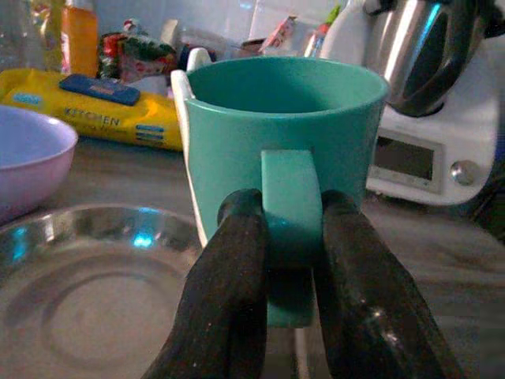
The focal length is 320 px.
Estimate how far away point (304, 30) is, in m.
0.658
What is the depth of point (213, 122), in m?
0.099
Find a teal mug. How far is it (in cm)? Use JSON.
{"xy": [282, 126], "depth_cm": 9.0}
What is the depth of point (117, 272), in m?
0.208
